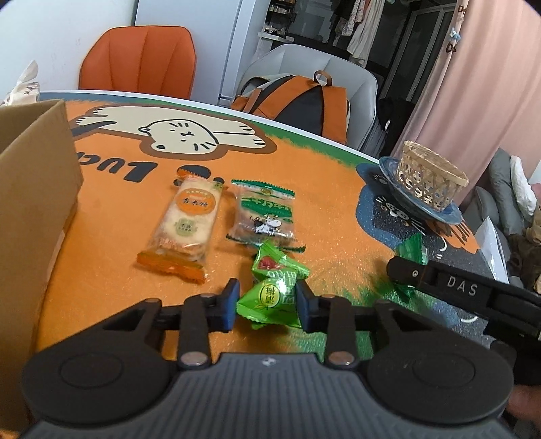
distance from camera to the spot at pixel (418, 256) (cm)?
19.4cm
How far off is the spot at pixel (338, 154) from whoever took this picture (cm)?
40.3cm
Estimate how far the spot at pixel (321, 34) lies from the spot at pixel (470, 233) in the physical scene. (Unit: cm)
307.9cm
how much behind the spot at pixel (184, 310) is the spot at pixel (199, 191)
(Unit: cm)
11.6cm
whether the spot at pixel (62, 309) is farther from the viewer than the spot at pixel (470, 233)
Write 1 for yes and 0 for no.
0
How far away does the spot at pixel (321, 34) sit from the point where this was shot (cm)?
235.7cm
